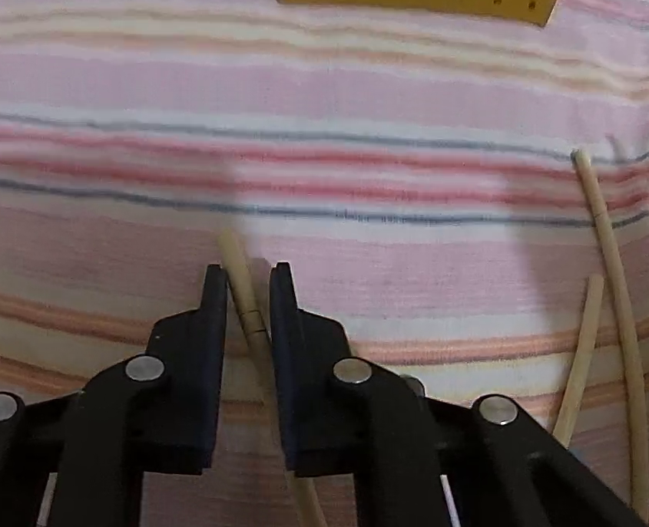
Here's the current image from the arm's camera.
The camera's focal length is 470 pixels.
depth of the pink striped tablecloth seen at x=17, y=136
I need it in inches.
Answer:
Close to 5.7 inches.
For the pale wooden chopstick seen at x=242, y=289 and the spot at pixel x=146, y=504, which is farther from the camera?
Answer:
The pale wooden chopstick seen at x=242, y=289 lies farther out.
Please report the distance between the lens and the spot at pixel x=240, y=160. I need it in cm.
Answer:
I'd say 15.5 centimeters.
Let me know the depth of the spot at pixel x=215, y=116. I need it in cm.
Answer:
About 16.1 centimeters from the camera.
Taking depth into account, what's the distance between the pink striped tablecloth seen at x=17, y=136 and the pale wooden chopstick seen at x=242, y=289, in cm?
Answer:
The distance is about 10.4 centimeters.
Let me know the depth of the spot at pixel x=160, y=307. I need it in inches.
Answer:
The depth is 5.2 inches.
